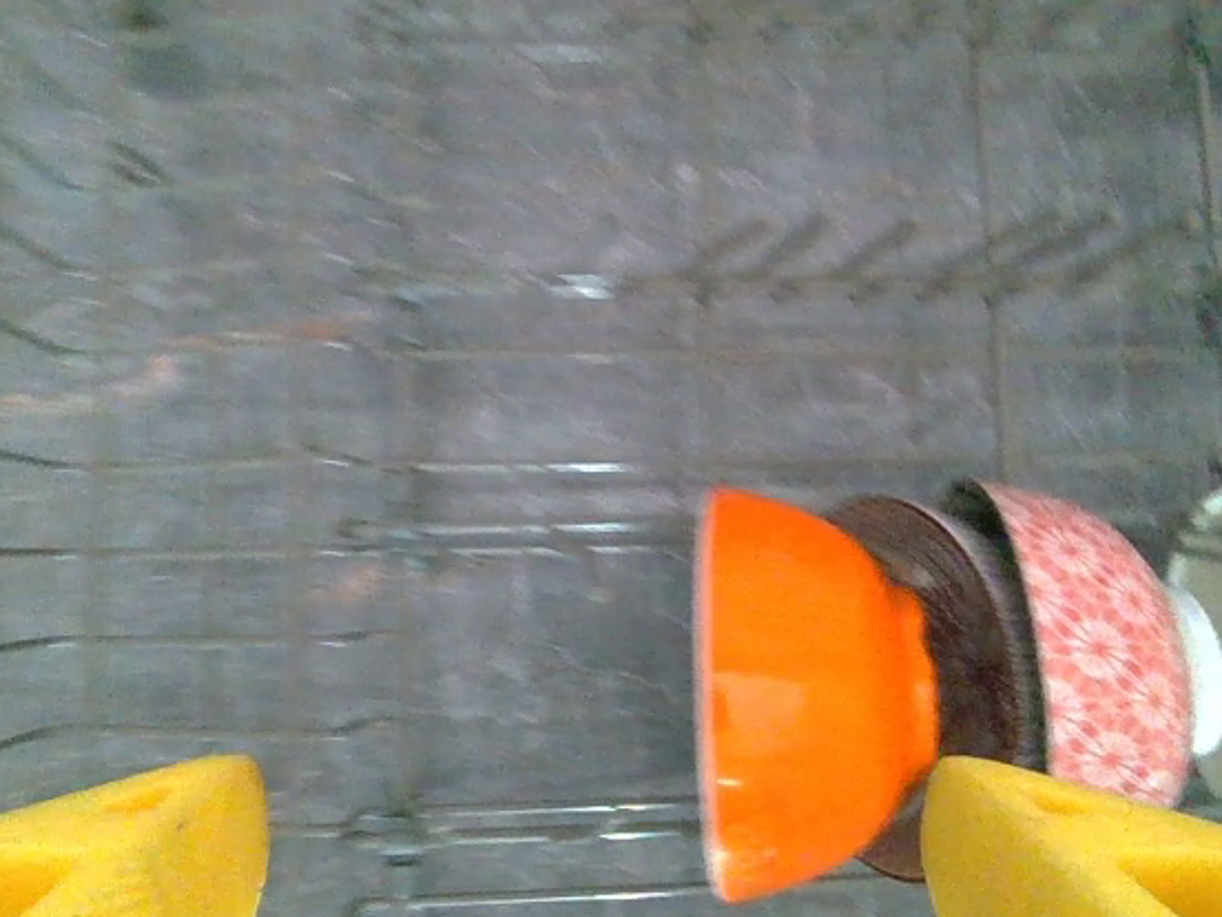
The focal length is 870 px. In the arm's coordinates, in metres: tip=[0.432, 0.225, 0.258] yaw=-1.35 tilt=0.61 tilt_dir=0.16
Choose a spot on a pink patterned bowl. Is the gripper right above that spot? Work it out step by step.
Pink patterned bowl: at (1112, 667)
Going straight down, the gripper lands at: (568, 663)
Gap right in the image ~ 0.127 m
Gap up in the image ~ 0.006 m
Image right, in the arm's axes = (cos(yaw), sin(yaw)) = (cos(-1.35), sin(-1.35)) = (0.219, -0.976)
Image up, in the arm's axes = (-sin(yaw), cos(yaw)) = (0.976, 0.219)
Move = gap right * image right + gap up * image up = 0.127 * (0.219, -0.976) + 0.006 * (0.976, 0.219) = (0.034, -0.123) m
Goal = tip + move = (0.432, 0.225) + (0.034, -0.123) = (0.466, 0.102) m
Distance to move = sqrt(0.034**2 + (-0.123)**2) = 0.128 m
Lined up (within 0.02 m)? 0.128 >= 0.02, so no
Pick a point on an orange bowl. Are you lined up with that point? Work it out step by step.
Orange bowl: at (817, 696)
Going straight down, the gripper lands at: (568, 663)
Gap right in the image ~ 0.057 m
Gap up in the image ~ 0.000 m
Image right, in the arm's axes = (cos(yaw), sin(yaw)) = (cos(-1.35), sin(-1.35)) = (0.219, -0.976)
Image up, in the arm's axes = (-sin(yaw), cos(yaw)) = (0.976, 0.219)
Move = gap right * image right + gap up * image up = 0.057 * (0.219, -0.976) + 0.000 * (0.976, 0.219) = (0.012, -0.056) m
Goal = tip + move = (0.432, 0.225) + (0.012, -0.056) = (0.444, 0.169) m
Distance to move = sqrt(0.012**2 + (-0.056)**2) = 0.057 m
Lined up (within 0.02 m)? 0.057 >= 0.02, so no
